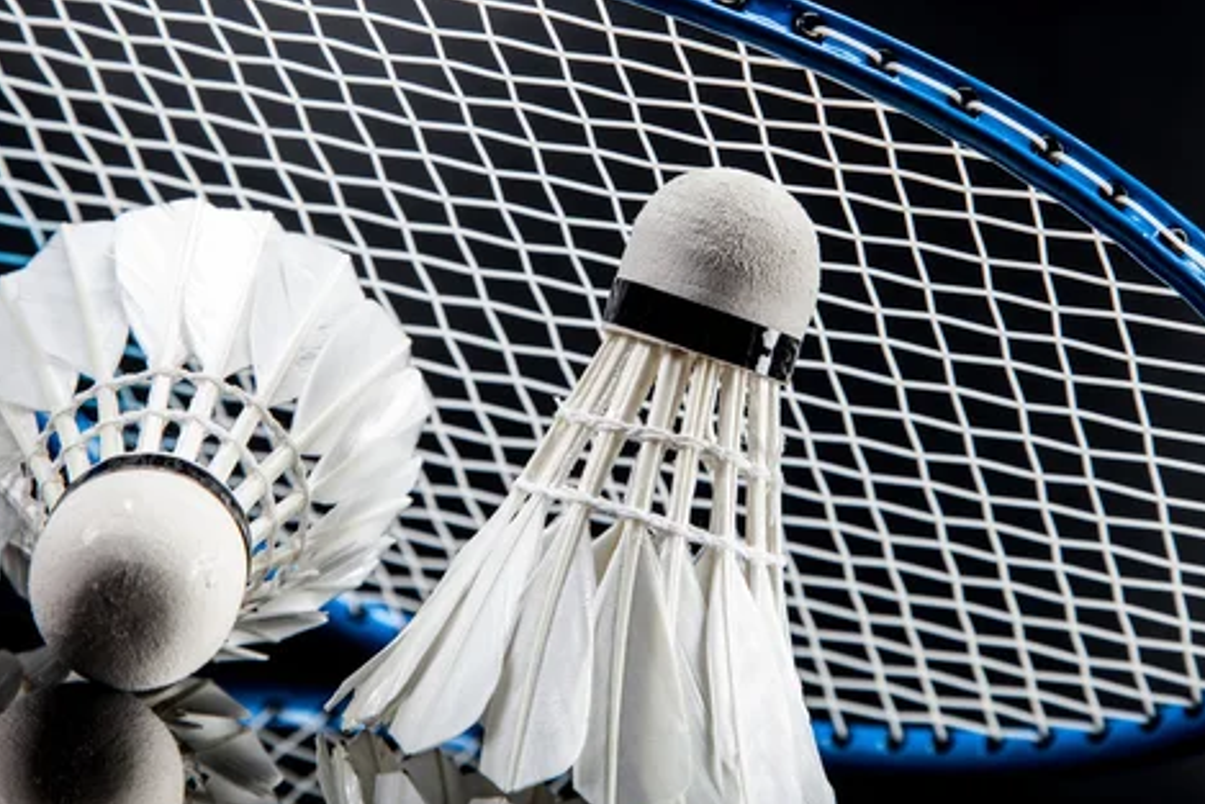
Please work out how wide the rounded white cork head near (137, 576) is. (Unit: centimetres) About 2.7 cm.
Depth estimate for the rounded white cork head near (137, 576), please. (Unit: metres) The rounded white cork head near (137, 576) sits about 0.308 m away.
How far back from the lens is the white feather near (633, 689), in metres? That's 0.306 m.
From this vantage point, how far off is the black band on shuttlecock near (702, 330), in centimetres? Close to 30.3 cm.
